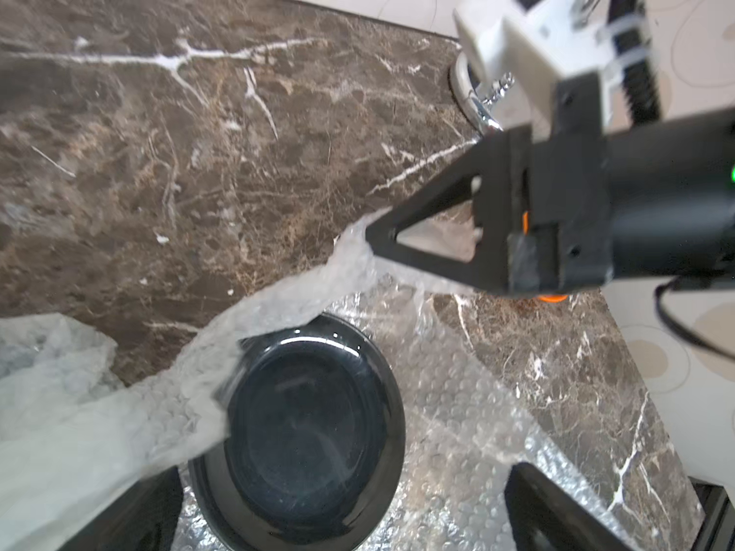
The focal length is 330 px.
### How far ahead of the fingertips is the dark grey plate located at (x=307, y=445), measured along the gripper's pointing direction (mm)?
97 mm.

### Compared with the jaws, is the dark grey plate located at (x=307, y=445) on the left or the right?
Left.

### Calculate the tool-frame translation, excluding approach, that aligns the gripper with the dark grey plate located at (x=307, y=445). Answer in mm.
Left by 24 mm / down by 102 mm.

